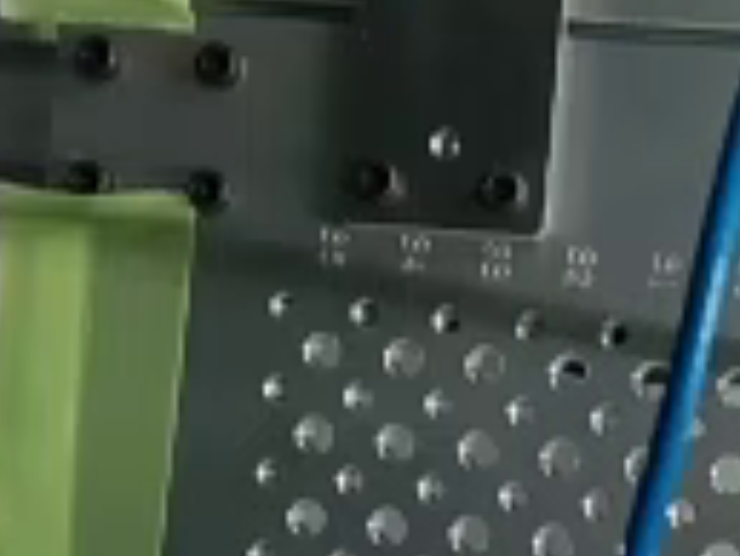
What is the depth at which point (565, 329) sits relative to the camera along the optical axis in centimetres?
40.1

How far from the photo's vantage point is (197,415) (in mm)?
424

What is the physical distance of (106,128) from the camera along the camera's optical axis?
1.436ft

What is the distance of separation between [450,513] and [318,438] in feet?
0.121

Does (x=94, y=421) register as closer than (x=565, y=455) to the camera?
No

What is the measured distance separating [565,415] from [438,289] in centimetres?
4.2

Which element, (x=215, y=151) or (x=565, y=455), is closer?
(x=565, y=455)

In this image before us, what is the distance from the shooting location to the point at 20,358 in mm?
439

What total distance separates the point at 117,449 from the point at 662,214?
14.3cm

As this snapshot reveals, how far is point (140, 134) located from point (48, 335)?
0.054 metres

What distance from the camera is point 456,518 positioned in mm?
404

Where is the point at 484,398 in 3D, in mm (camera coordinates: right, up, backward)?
(26, -28, -405)

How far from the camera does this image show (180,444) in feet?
1.394

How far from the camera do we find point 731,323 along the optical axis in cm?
39.0

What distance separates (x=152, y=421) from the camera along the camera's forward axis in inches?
16.83

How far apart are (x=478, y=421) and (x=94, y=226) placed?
106 millimetres

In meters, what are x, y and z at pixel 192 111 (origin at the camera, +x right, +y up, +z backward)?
(-0.042, 0.039, -0.432)

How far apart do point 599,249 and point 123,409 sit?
4.80 inches

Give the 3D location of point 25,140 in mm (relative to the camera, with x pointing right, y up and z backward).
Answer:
(-84, 33, -453)

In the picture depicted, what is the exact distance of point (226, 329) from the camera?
0.425m
